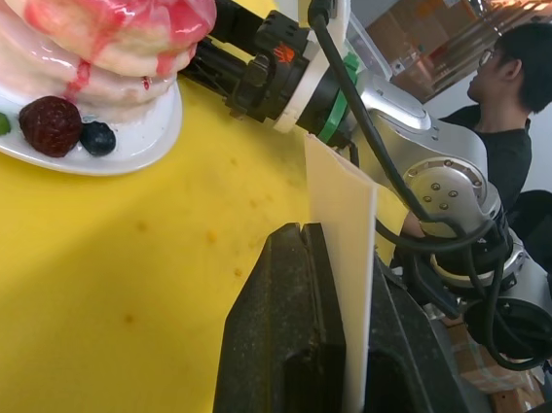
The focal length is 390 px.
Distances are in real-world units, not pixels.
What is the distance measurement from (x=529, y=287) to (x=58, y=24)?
33.5cm

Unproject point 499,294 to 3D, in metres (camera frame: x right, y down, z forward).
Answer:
(0.169, 0.067, 0.285)

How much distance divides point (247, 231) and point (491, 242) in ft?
0.581

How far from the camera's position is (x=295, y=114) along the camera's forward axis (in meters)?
0.211

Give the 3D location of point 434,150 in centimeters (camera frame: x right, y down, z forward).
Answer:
(9.3, -3.3, 22.2)

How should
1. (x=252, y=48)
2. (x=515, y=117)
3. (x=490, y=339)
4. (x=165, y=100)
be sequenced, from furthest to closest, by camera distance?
(x=515, y=117) → (x=490, y=339) → (x=252, y=48) → (x=165, y=100)

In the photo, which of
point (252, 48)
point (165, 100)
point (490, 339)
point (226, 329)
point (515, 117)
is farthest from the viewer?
point (515, 117)

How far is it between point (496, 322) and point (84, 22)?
0.319 m

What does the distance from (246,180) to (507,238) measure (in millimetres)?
193

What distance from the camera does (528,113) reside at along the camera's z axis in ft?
2.940

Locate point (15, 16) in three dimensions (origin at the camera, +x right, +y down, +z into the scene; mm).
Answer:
(-76, -55, 111)

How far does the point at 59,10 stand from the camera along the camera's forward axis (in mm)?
106

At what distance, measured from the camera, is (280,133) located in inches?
9.44

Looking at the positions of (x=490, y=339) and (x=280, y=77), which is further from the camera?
(x=490, y=339)

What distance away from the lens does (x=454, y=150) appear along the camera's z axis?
22.6 centimetres

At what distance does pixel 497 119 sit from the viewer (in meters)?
0.908

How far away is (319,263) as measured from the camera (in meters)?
0.069

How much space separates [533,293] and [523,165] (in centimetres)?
74.7

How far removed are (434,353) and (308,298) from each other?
2.2 centimetres

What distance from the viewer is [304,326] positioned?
0.059 meters

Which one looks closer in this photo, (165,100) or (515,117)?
(165,100)

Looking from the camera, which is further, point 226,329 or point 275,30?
point 275,30

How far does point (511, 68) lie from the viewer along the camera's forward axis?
2.863 ft
